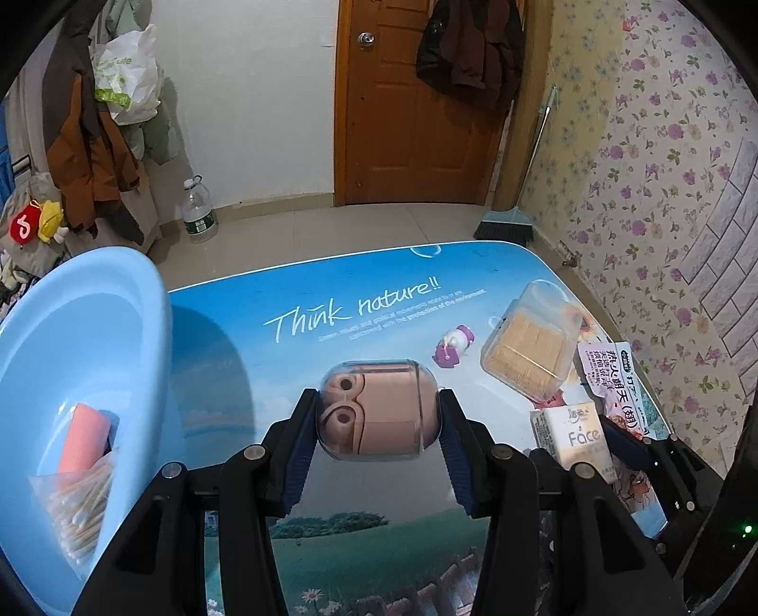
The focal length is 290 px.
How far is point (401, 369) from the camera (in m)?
0.109
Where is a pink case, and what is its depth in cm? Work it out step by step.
Pixel: (380, 411)
Endpoints: (324, 411), (436, 407)
Apparent span = √((436 - 324)² + (411 - 407)²) = 112 px
True span ≈ 4.1 cm
Depth = focal length · true span / apparent span = 290 · 4.1 / 112 = 10.6 cm
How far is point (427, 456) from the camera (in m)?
0.159
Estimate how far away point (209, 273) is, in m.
1.090
